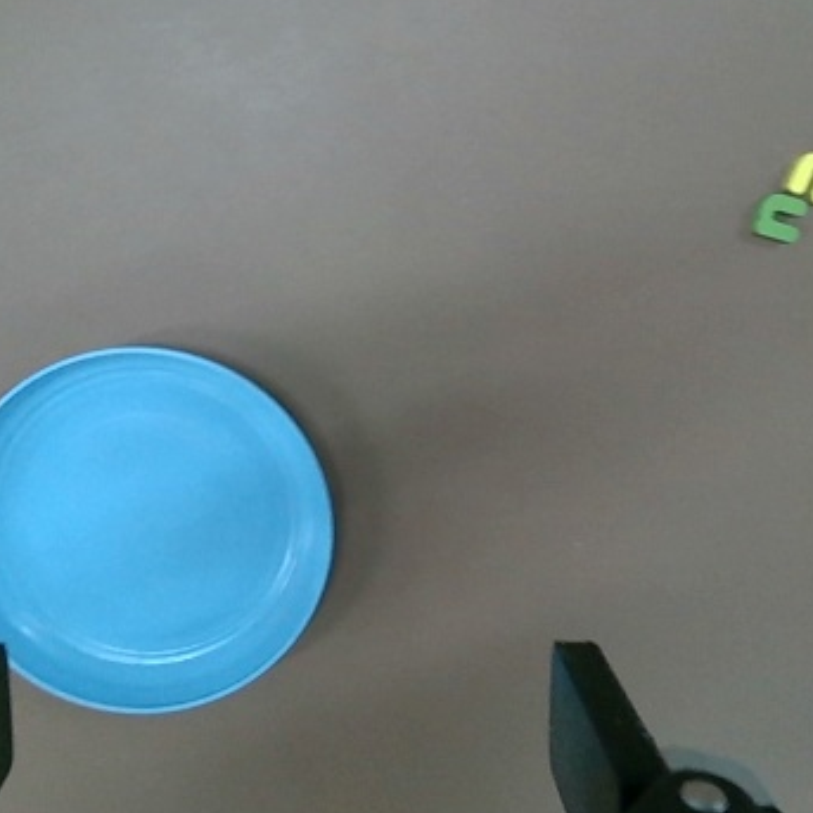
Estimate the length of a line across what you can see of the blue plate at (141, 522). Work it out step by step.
True span ≈ 19.7 cm
Edges: (6, 396), (273, 662)
Span in pixels = √((273 − 6)² + (662 − 396)²) = 377 px
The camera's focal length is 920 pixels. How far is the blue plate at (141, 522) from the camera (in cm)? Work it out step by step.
Depth = focal length × true span / span in pixels = 920 × 19.7 / 377 = 48.1 cm
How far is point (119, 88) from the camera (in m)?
0.465
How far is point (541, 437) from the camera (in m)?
0.499
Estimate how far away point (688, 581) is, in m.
0.515
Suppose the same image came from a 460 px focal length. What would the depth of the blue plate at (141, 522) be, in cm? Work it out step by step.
Depth = focal length × true span / span in pixels = 460 × 19.7 / 377 = 24.0 cm
